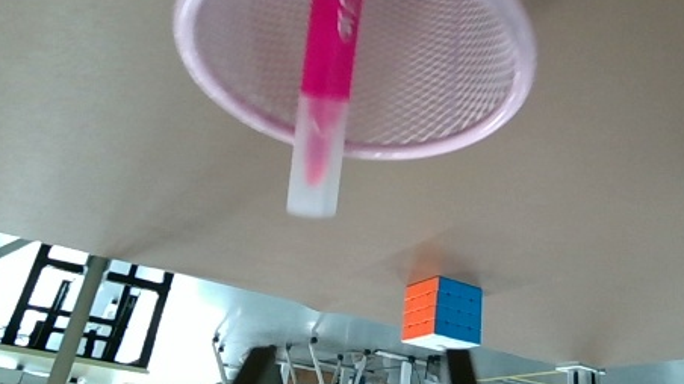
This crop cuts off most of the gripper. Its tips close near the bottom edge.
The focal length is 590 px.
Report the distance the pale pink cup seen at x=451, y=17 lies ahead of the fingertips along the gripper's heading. About 3.4 cm, forward only.
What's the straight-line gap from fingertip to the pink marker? The gap is 10.3 cm.
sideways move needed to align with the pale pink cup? 2.8 cm to the right, approximately.
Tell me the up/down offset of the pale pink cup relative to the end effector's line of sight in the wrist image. Approximately 10.5 cm up.
